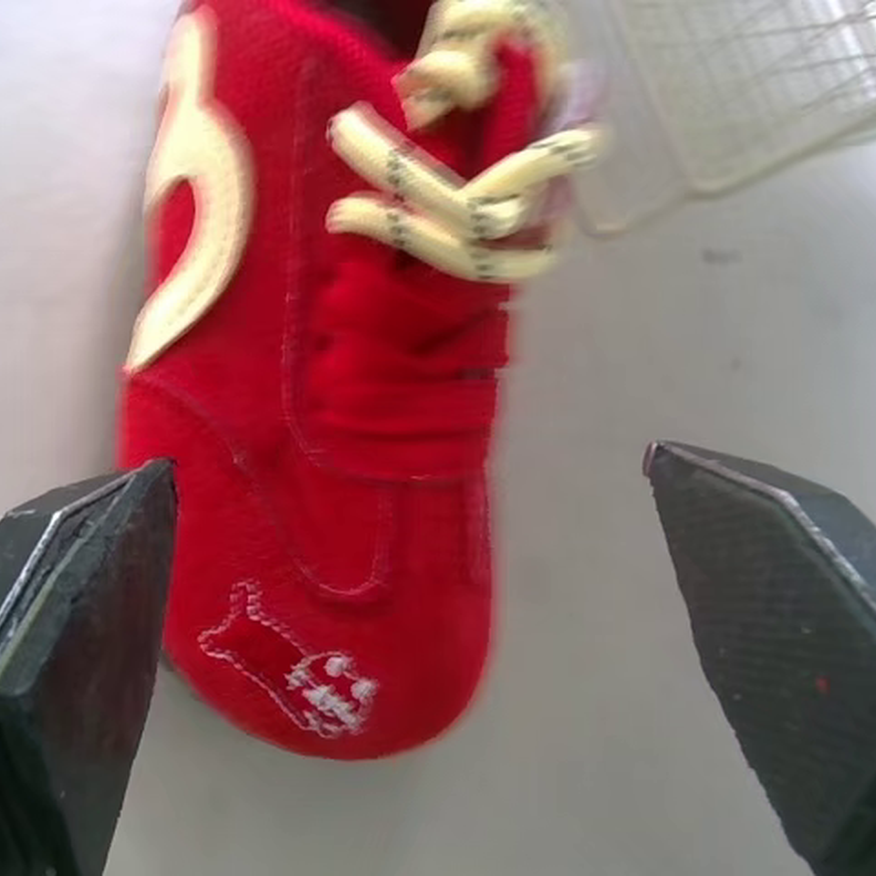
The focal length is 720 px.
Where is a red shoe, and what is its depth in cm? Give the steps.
Pixel: (334, 420)
Opposite edges: (133, 331), (497, 389)
Apparent span = √((497 − 133)² + (389 − 331)²) = 369 px
Actual span ≈ 7.0 cm
Distance = focal length × actual span ÷ apparent span = 720 × 7.0 ÷ 369 = 13.7 cm
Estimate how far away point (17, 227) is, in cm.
13.9
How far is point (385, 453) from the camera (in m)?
0.128
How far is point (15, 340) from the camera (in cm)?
13.4
